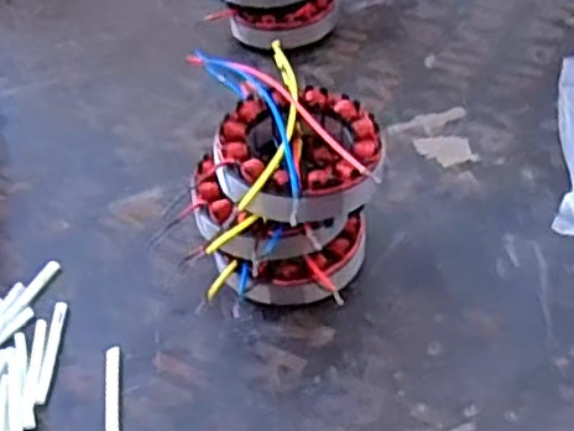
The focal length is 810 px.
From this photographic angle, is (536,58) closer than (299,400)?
No

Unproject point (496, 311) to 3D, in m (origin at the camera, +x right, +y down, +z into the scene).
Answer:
(0.116, 0.054, 0.450)

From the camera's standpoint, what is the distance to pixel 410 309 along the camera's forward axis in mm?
455

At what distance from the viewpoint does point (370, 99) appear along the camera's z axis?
58.6cm

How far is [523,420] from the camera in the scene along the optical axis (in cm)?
40.3

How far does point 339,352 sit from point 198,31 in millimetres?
328

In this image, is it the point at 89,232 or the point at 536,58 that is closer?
the point at 89,232

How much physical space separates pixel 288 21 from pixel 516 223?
9.46 inches

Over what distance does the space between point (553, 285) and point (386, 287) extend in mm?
94

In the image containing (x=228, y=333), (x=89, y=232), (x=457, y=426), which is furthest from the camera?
(x=89, y=232)

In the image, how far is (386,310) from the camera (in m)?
0.455

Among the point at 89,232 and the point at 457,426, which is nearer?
the point at 457,426

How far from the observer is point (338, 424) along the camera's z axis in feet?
1.334

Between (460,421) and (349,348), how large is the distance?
7.0 cm

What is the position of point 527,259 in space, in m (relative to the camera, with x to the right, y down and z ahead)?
(0.140, 0.026, 0.474)

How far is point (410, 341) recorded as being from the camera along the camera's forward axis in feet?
1.445

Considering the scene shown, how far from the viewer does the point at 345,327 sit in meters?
0.448

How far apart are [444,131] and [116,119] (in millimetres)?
237

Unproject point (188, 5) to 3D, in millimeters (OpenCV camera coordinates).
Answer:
(-82, -175, 680)

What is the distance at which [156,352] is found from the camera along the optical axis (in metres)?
0.442

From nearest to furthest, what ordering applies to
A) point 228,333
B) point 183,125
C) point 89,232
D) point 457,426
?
point 457,426, point 228,333, point 89,232, point 183,125

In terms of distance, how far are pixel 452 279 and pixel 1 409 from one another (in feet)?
0.848

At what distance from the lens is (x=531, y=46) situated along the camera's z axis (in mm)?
619
